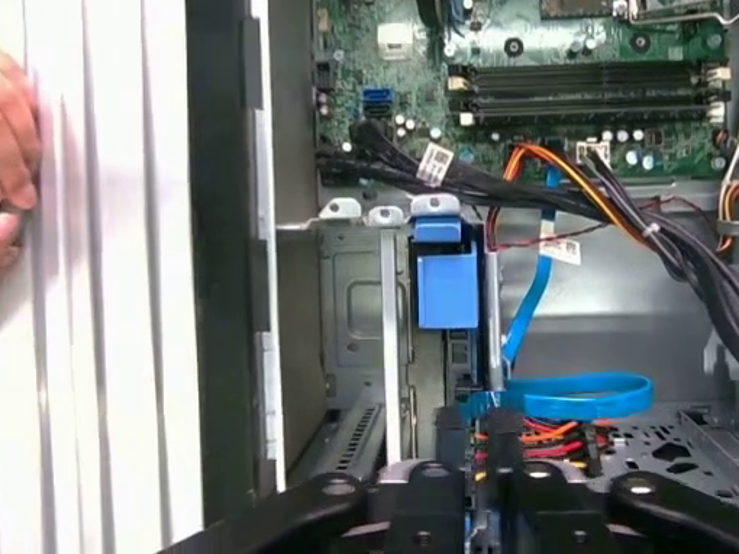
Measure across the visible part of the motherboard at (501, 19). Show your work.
True size ≈ 24.0 cm
Edge pixels: (315, 19), (719, 19)
Size in the image = 719 − 315 = 404 px
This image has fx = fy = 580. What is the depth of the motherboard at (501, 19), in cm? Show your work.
Distance = focal length × true size / size in the image = 580 × 24.0 / 404 = 34.5 cm
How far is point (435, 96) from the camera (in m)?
0.34
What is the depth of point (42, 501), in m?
0.38
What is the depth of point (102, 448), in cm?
37.6
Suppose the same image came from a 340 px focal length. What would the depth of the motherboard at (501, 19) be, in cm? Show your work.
Distance = focal length × true size / size in the image = 340 × 24.0 / 404 = 20.2 cm
